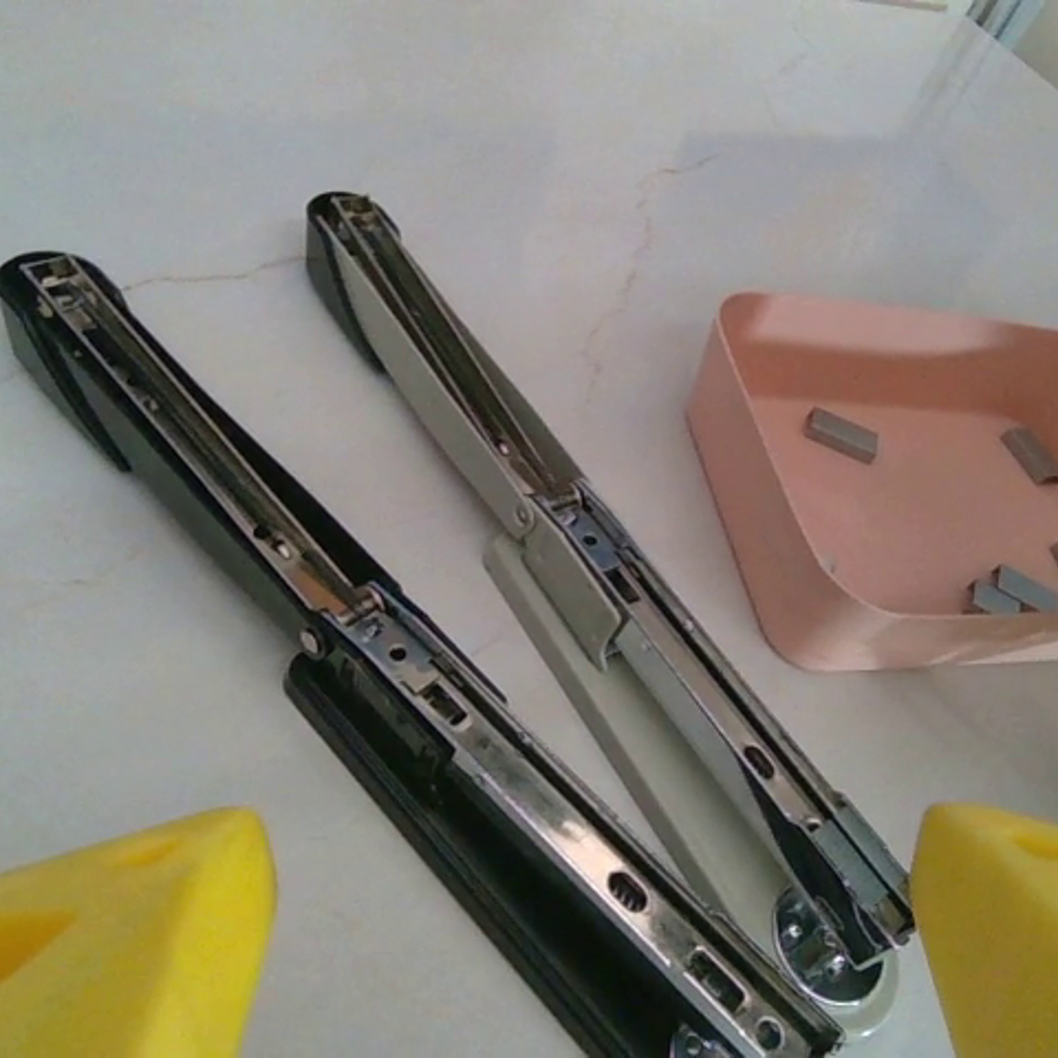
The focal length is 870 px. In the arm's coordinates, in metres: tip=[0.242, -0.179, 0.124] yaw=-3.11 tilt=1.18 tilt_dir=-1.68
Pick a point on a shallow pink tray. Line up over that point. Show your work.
Shallow pink tray: pixel (858, 556)
Where the gripper would land: (430, 1042)
Gap right in the picture ≈ 0.128 m
Gap up in the picture ≈ 0.148 m
Picture right, in the arm's axes = (cos(yaw), sin(yaw)) = (cos(-3.11), sin(-3.11)) = (-1.000, -0.032)
Picture up, in the arm's axes = (-sin(yaw), cos(yaw)) = (0.032, -1.000)
Move = gap right × picture right + gap up × picture up = 0.128 × (-1.000, -0.032) + 0.148 × (0.032, -1.000) = (-0.123, -0.152) m
Goal = tip + move = (0.242, -0.179) + (-0.123, -0.152) = (0.119, -0.331) m
Distance to move = √((-0.123)² + (-0.152)²) = 0.196 m
Lined up before moving (within 0.02 m)? 0.196 ≥ 0.02, so no
